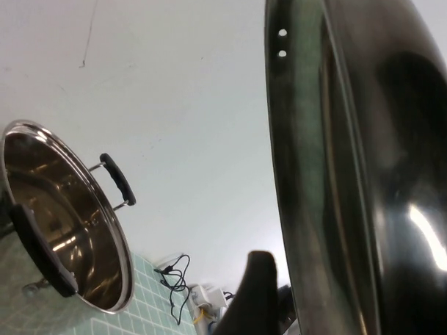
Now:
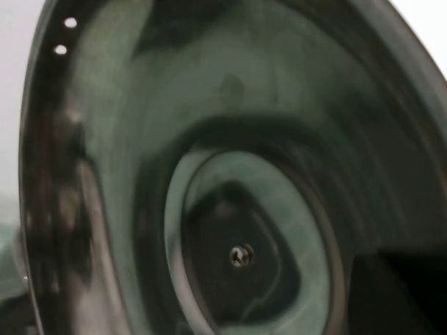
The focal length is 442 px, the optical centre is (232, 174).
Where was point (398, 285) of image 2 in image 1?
on the gripper
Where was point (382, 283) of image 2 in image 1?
on the gripper
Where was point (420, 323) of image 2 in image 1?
on the gripper
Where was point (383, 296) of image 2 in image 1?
on the gripper
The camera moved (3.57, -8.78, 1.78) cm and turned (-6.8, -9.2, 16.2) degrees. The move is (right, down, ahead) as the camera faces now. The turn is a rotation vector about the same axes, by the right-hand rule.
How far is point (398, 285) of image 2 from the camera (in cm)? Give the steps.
Match in image 1: it moves with the camera, so can't triangulate
Estimated depth: about 9.2 cm
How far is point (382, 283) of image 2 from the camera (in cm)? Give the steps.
Match in image 1: it moves with the camera, so can't triangulate
Estimated depth: about 9.3 cm
